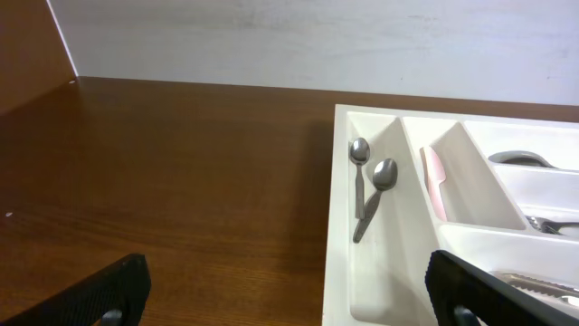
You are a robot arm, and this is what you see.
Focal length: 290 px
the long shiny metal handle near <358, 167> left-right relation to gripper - right
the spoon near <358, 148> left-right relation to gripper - right
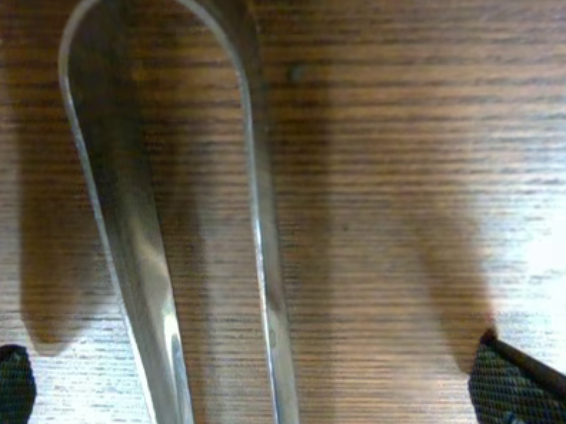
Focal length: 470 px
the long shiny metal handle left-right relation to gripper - left
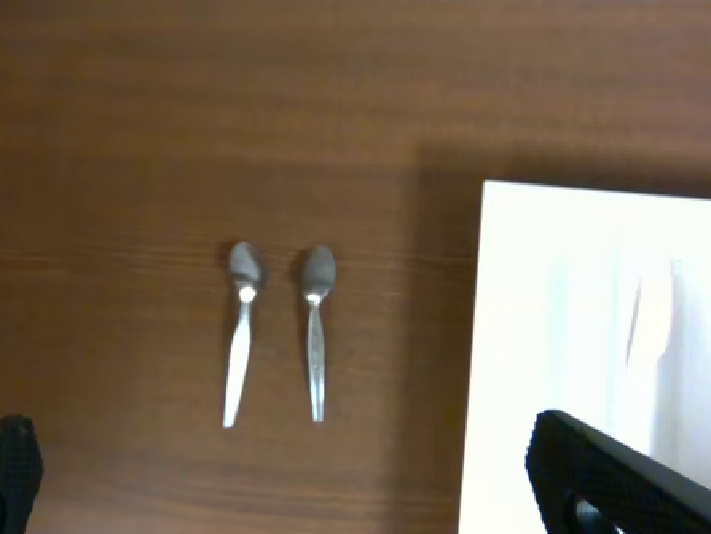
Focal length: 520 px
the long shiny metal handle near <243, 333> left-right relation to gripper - left
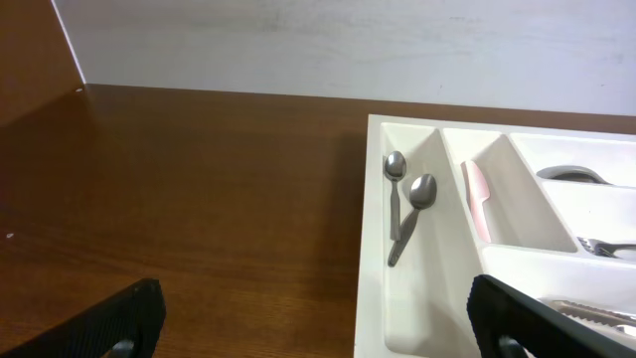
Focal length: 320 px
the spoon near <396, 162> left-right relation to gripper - right
